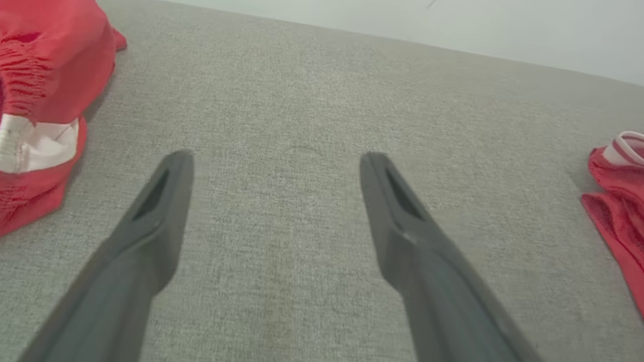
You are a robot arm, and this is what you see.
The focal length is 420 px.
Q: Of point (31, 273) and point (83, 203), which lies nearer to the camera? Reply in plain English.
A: Point (31, 273) is closest.
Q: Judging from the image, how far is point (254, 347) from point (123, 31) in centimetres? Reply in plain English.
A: Close to 29.0 cm.
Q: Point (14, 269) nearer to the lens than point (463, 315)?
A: No
